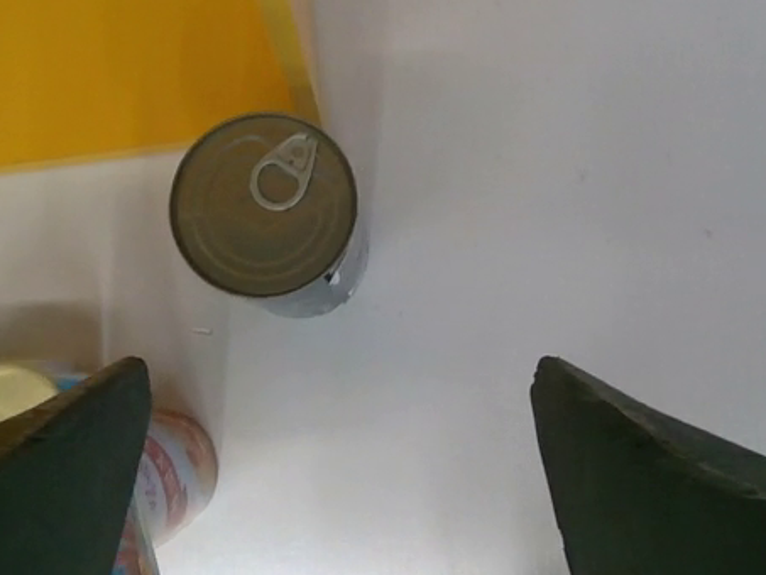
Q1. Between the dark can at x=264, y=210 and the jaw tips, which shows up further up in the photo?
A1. the dark can at x=264, y=210

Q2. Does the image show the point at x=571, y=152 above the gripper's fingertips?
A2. yes

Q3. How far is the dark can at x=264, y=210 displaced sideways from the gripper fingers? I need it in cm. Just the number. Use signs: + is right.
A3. -3.0

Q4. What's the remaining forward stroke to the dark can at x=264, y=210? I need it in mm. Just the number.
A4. 107

